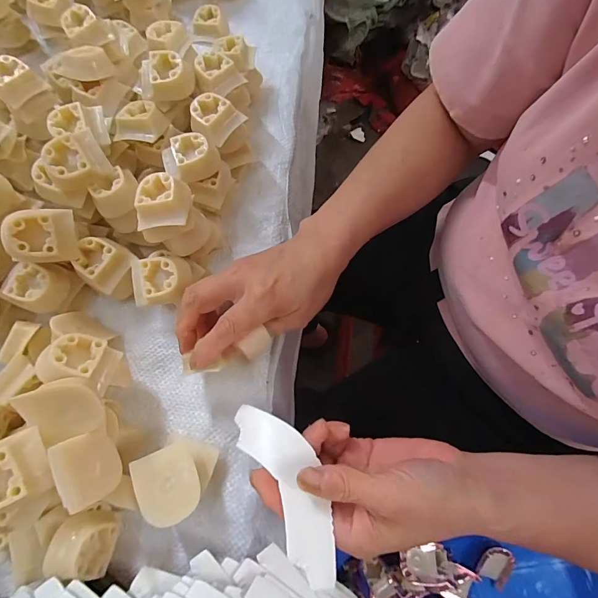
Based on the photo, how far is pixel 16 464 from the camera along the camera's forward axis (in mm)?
207

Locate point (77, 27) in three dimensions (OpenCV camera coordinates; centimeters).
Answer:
(-20.6, -25.3, 33.4)

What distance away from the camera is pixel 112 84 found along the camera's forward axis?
326 mm

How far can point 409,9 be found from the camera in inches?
44.84

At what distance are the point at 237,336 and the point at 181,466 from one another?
0.317ft

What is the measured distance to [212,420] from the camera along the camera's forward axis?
28.3cm

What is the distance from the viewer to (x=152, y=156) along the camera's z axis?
0.323 meters

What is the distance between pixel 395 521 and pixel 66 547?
0.199m

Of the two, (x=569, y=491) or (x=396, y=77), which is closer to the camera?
(x=569, y=491)

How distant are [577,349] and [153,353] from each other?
306 millimetres

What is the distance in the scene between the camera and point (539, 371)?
265 mm

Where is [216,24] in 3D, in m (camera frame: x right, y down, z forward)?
(-0.095, -0.313, 0.410)

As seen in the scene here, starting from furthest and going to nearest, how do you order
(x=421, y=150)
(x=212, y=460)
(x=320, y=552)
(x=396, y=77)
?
(x=396, y=77) > (x=421, y=150) > (x=212, y=460) > (x=320, y=552)

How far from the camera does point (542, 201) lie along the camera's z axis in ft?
0.735

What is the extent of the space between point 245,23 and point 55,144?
0.927 ft

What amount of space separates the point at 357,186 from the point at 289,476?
0.230 meters

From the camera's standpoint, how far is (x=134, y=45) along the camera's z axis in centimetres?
39.8

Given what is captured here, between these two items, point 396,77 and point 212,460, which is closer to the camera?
point 212,460

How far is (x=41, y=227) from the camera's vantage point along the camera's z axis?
263 mm

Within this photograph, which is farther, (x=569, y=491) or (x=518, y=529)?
(x=569, y=491)

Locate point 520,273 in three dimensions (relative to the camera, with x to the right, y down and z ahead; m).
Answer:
(0.152, -0.018, 0.246)

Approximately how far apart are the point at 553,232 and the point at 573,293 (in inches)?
1.55

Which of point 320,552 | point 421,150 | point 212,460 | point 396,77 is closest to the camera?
point 320,552
